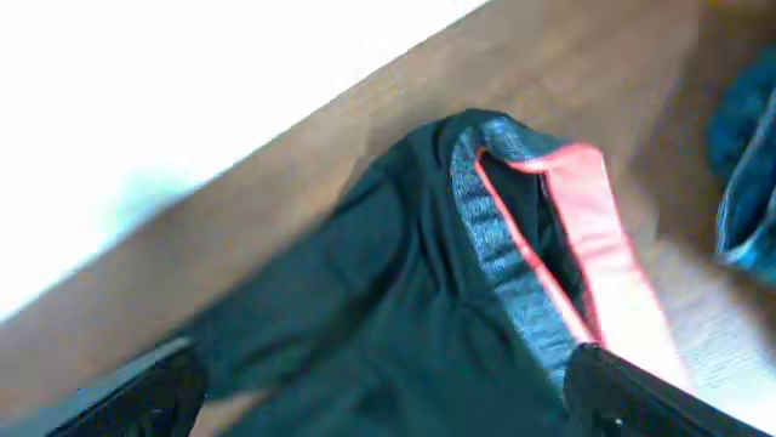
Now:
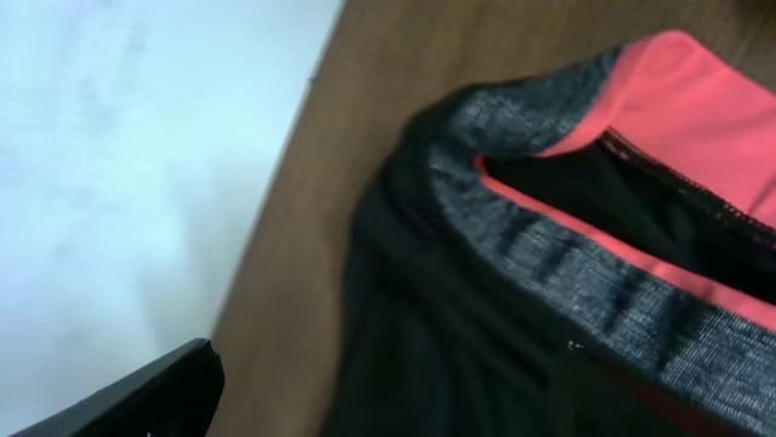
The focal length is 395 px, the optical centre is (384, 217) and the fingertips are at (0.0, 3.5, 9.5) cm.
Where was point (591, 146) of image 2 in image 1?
[533, 174]
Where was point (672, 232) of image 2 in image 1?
[541, 236]
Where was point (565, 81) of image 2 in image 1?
[542, 140]
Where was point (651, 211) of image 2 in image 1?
[538, 222]
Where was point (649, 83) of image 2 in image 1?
[575, 166]
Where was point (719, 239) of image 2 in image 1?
[555, 250]
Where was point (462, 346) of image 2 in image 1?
[418, 231]
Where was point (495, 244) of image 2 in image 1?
[462, 194]
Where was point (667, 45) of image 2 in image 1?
[592, 155]
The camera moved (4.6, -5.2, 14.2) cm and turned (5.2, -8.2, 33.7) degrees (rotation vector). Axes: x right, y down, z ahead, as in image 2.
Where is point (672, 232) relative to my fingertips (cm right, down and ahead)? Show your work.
Match in image 1: (541, 236)
Lens distortion: small
With the camera's turn undone = (541, 236) rotated by (-5.2, 8.2, -33.7) degrees = (600, 159)
Parallax in y = 159 − 232 = -73 px
Pixels from centre = 159 − 217 = -58 px
Depth = (focal length × move down − pixels from centre × move ahead) ÷ parallax = (395 × (-5.2) − (-58) × 14.2) ÷ (-73) = (-2054 − (-823.6)) ÷ (-73) = -1230.4 ÷ (-73) = 16.9 cm
Right of the camera ≈ 12.5 cm
Down from the camera ≈ 0.7 cm
From the fingertips = (right, down, depth) − fingertips = (12.5, 0.7, 16.9) − (0.0, 3.5, 9.5) = (12.5, -2.8, 7.4) cm
Between the fingers? no
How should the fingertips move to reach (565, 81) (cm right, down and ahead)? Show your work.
Match in image 1: (542, 140)
Lens distortion: small
With the camera's turn undone = (542, 140) rotated by (-5.2, 8.2, -33.7) degrees = (540, 78)
Parallax in x = 540 − 565 = -25 px
Pixels from centre = 540 − 384 = 156 px
Depth = (focal length × move right − pixels from centre × move ahead) ÷ parallax = (395 × 4.6 − 156 × 14.2) ÷ (-25) = (1817 − 2215.2) ÷ (-25) = -398.2 ÷ (-25) = 15.9 cm
Right of the camera = (x − centre x) × depth ÷ focal length = (565 − 384) × 15.9 ÷ 395 = 7.3 cm
Down from the camera = (y − centre y) × depth ÷ focal length = (81 − 217) × 15.9 ÷ 395 = -5.5 cm
From the fingertips = (right, down, depth) − fingertips = (7.3, -5.5, 15.9) − (0.0, 3.5, 9.5) = (7.3, -9.0, 6.4) cm
Between the fingers? no
